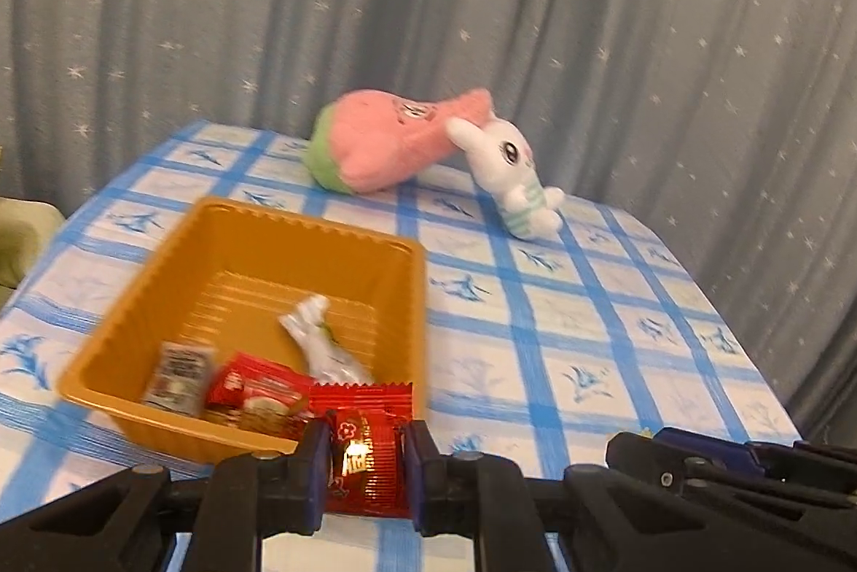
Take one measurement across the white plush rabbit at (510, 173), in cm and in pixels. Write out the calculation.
True size ≈ 16.3 cm
Endpoints: (480, 127), (551, 234)
Apparent size = √((551 - 480)² + (234 - 127)²) = 128 px
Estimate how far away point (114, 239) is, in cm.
51.0
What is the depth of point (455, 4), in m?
0.743
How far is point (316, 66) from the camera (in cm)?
85.6
